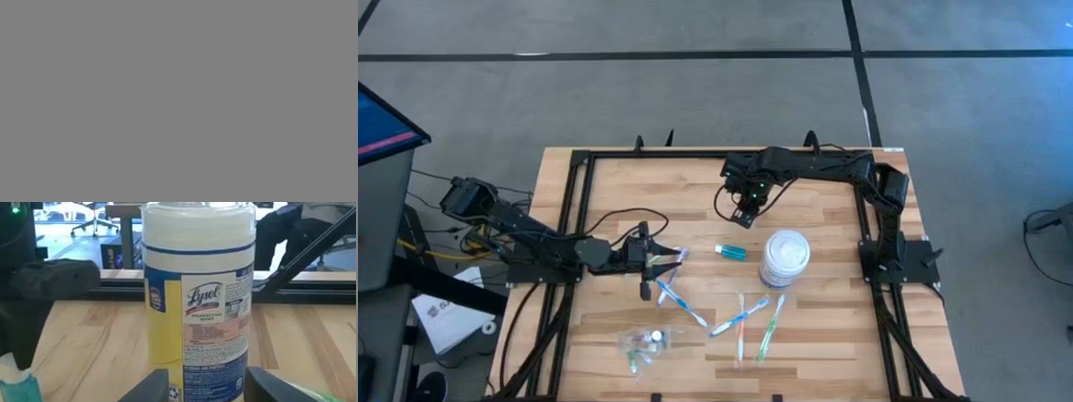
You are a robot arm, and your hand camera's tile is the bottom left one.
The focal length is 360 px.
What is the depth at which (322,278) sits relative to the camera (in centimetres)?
71.1

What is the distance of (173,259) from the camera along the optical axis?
30.6cm

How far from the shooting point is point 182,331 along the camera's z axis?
1.085 feet

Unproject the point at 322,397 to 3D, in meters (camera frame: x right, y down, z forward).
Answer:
(0.159, 0.106, 0.389)

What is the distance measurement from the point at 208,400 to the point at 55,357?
246mm

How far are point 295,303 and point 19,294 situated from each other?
1.640 feet

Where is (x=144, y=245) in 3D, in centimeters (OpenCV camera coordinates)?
(-3.0, -5.1, 32.7)

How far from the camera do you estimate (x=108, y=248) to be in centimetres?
261.9

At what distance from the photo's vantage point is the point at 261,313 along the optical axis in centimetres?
61.3

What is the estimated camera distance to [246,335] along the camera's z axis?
0.355 metres

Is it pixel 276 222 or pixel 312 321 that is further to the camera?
pixel 276 222

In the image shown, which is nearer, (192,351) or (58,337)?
(192,351)

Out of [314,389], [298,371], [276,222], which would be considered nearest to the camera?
[314,389]

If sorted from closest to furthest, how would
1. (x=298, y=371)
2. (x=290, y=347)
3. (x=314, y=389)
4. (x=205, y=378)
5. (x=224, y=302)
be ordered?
(x=224, y=302) → (x=205, y=378) → (x=314, y=389) → (x=298, y=371) → (x=290, y=347)

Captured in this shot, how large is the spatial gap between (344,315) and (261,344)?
0.601 feet

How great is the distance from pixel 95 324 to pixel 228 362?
0.304 meters

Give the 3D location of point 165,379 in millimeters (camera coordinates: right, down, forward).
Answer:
(-3, 21, 97)

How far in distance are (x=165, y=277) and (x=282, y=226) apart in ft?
8.041

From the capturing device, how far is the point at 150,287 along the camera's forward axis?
1.097 ft

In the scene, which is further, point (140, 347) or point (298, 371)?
point (140, 347)

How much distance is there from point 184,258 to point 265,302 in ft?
1.251

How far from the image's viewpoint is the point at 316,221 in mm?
2424

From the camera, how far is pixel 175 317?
0.326 metres
